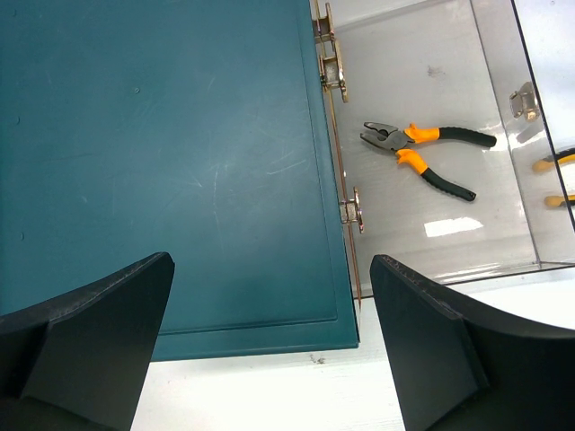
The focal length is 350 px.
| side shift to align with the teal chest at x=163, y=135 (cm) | left by 7 |
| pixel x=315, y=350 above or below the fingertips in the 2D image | below |
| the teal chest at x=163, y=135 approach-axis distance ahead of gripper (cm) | 9 |
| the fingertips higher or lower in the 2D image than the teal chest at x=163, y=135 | lower |
